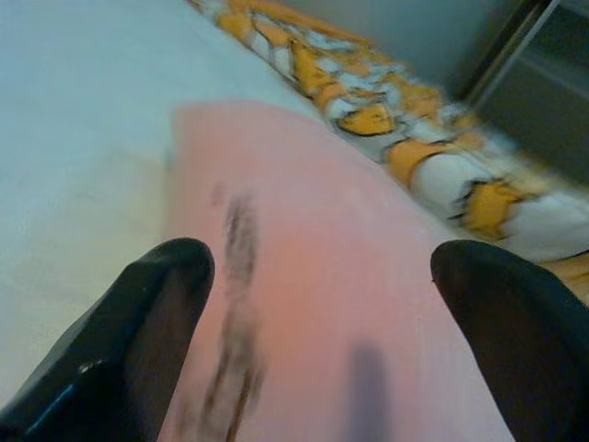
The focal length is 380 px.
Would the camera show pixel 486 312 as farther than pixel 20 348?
No

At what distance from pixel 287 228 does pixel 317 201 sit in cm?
3.6

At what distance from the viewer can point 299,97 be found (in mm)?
699

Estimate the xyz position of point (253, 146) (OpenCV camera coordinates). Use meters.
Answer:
(-0.029, -0.050, 0.250)

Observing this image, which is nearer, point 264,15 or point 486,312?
point 486,312

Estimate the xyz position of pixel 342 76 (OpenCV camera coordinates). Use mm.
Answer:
(95, -305, 783)

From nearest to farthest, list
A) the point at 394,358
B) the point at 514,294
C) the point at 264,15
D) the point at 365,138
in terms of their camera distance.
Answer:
1. the point at 514,294
2. the point at 394,358
3. the point at 365,138
4. the point at 264,15

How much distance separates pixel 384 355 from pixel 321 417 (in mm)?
43

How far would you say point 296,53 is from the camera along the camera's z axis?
28.90 inches

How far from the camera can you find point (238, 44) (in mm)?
789

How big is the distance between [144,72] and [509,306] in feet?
1.952

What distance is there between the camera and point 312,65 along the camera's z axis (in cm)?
71.3

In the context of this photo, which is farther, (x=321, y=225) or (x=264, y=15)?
(x=264, y=15)

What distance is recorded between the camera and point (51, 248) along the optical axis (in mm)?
285

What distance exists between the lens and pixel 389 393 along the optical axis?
15.6 cm

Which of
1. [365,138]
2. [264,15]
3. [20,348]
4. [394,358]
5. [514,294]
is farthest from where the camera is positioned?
[264,15]

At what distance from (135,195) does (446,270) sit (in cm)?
32.5

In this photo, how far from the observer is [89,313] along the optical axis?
0.066 metres

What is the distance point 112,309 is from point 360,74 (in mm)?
874

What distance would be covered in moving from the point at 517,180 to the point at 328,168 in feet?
1.209

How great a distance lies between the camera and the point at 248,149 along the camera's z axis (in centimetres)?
24.6

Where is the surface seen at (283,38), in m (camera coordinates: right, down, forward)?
(-0.028, -0.381, 0.771)

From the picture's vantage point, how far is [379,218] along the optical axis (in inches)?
9.24
